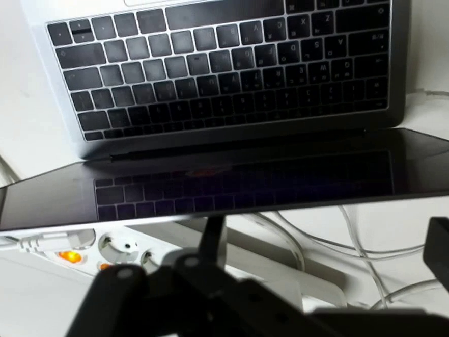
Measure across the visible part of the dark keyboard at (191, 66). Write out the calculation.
True size ≈ 28.0 cm
Edge pixels: (64, 81), (389, 45)
Size in the image = √((389 - 64)² + (81 - 45)²) = 327 px
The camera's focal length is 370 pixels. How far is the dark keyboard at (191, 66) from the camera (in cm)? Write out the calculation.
Distance from the camera = focal length × true size / size in the image = 370 × 28.0 / 327 = 31.7 cm
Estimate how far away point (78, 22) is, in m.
0.311
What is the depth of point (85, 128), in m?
0.350
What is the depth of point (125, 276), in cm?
10.5
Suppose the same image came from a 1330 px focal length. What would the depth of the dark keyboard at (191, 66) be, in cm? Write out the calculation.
Distance from the camera = focal length × true size / size in the image = 1330 × 28.0 / 327 = 113.9 cm
